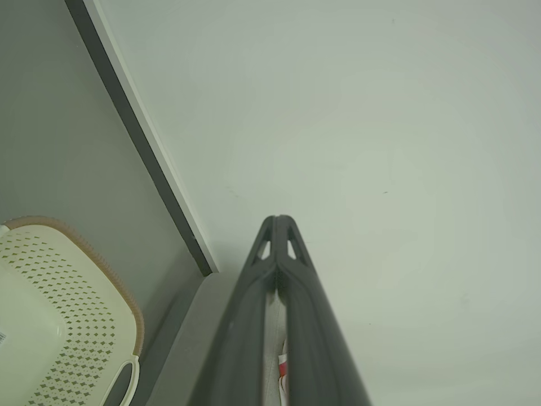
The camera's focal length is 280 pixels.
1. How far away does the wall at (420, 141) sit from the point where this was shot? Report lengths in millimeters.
Maybe 562 mm.
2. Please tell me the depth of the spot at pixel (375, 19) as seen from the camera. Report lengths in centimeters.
Estimated at 47.8 cm.
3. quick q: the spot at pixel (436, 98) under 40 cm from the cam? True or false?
false
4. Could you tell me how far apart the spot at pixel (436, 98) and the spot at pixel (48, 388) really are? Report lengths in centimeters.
Somewhere around 84.4 cm.
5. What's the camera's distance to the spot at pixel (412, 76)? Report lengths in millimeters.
Looks like 511 mm.
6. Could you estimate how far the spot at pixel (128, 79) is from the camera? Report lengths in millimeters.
Roughly 574 mm.
